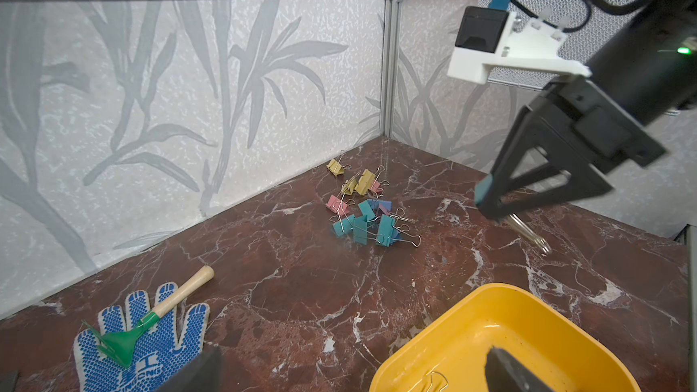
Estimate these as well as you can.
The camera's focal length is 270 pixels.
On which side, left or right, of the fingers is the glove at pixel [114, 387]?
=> Left
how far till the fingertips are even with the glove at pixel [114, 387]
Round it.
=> 13 centimeters
